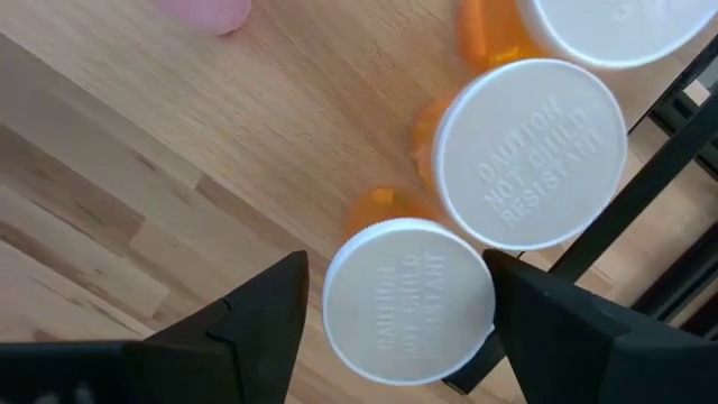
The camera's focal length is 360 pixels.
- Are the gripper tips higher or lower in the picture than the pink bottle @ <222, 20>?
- Lower
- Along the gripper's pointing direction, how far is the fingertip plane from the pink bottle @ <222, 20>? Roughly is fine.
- 6 centimeters
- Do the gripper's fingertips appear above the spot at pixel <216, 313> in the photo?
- Yes
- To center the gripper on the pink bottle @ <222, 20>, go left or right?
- Left
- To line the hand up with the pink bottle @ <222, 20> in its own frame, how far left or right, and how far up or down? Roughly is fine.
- Left by 7 centimeters and up by 7 centimeters
